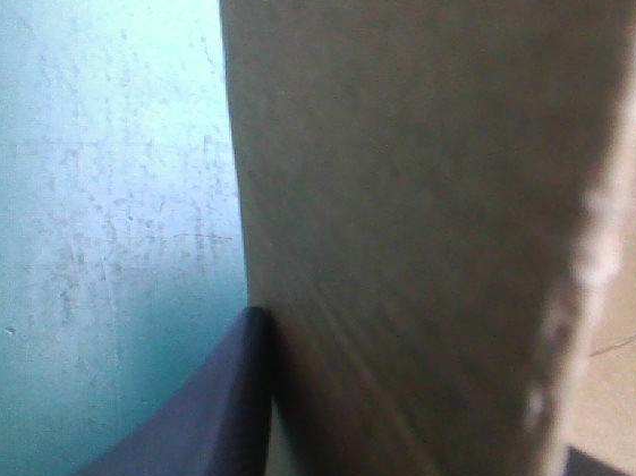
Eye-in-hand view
The actual distance between the spot at pixel (41, 189) and the spot at pixel (142, 247) is close to 59 mm.
The distance between the lens and the spot at pixel (69, 192) is 300 mm.
The distance from the spot at pixel (28, 5) to the spot at pixel (103, 271) is 164 mm.
Seen from the camera, the spot at pixel (41, 189) lies at a depth of 294 mm.
The estimated distance from the spot at pixel (69, 192) to the spot at pixel (13, 291) is 57 mm.
The spot at pixel (28, 5) sits 320 mm from the camera.
Along the camera's viewing axis, the spot at pixel (17, 45) is 311 mm out.
